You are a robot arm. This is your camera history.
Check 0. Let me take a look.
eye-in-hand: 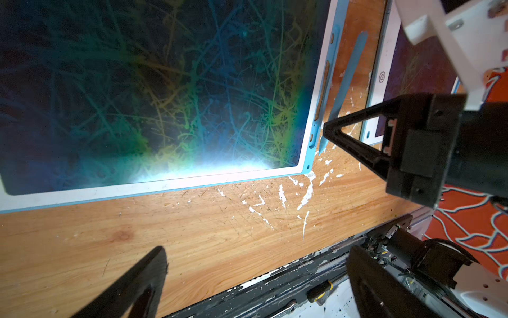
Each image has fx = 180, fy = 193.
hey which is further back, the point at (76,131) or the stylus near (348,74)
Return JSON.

{"value": "stylus near (348,74)"}

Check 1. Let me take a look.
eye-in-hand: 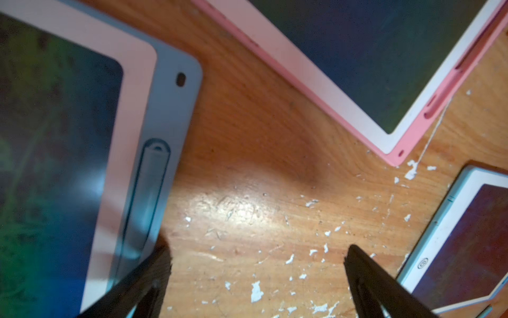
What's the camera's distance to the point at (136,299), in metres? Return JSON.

{"value_m": 0.073}

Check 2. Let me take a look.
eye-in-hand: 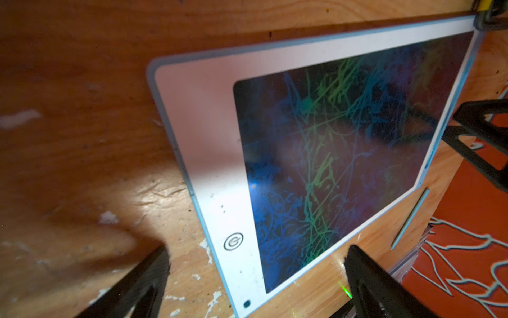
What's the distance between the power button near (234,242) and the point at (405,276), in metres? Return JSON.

{"value_m": 0.722}

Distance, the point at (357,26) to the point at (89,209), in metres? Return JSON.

{"value_m": 0.152}

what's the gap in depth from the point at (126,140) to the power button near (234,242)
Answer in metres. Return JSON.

{"value_m": 0.046}

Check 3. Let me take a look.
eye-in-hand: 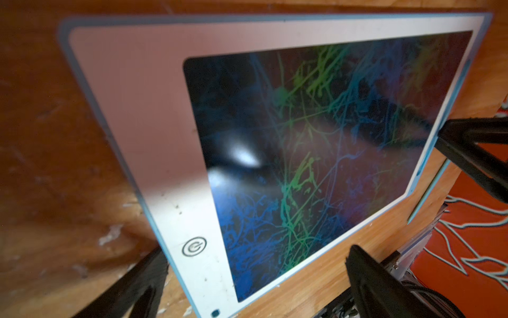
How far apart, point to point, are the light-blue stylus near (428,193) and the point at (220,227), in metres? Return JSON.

{"value_m": 0.358}

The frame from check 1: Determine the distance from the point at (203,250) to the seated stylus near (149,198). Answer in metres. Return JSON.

{"value_m": 0.042}

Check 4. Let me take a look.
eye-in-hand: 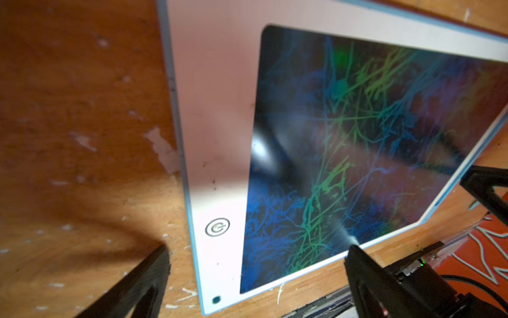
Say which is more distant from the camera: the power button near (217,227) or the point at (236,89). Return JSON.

{"value": "power button near (217,227)"}

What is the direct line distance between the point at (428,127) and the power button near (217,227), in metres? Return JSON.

{"value_m": 0.151}

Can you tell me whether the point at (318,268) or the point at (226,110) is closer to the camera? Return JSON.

{"value": "point at (226,110)"}

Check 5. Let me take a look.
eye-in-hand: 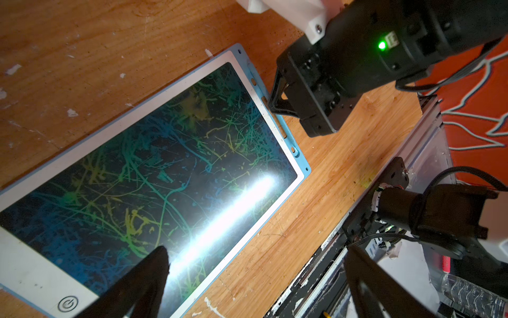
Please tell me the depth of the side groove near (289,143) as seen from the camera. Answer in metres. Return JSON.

{"value_m": 0.251}

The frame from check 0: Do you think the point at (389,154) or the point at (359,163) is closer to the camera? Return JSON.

{"value": "point at (389,154)"}

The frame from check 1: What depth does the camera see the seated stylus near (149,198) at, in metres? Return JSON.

{"value_m": 0.081}

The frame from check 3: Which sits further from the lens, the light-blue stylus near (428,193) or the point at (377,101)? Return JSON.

{"value": "light-blue stylus near (428,193)"}

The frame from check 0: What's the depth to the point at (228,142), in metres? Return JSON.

{"value_m": 0.168}

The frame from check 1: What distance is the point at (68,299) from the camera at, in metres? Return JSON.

{"value_m": 0.087}

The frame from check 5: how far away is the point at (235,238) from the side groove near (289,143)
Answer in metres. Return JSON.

{"value_m": 0.138}

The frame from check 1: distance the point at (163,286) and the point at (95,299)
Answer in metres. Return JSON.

{"value_m": 0.033}

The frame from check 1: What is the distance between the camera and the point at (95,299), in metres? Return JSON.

{"value_m": 0.090}

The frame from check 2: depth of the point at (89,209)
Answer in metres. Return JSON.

{"value_m": 0.071}

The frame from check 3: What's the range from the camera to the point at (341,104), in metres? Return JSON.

{"value_m": 0.106}

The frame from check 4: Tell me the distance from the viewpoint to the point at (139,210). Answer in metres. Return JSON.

{"value_m": 0.078}

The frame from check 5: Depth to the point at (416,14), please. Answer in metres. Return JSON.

{"value_m": 0.096}

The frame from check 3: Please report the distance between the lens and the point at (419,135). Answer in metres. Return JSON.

{"value_m": 0.182}

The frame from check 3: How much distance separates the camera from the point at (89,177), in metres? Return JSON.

{"value_m": 0.066}

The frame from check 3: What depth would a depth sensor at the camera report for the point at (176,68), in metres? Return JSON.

{"value_m": 0.063}

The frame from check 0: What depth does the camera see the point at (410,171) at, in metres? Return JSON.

{"value_m": 0.131}

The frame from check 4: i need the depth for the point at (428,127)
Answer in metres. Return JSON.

{"value_m": 0.122}

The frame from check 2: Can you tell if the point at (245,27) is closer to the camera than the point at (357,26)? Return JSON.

{"value": true}

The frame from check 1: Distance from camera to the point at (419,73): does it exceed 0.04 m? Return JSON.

{"value": true}

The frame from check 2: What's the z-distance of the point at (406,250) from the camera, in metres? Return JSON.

{"value_m": 0.402}

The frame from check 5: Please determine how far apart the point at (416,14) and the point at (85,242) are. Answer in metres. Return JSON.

{"value_m": 0.284}

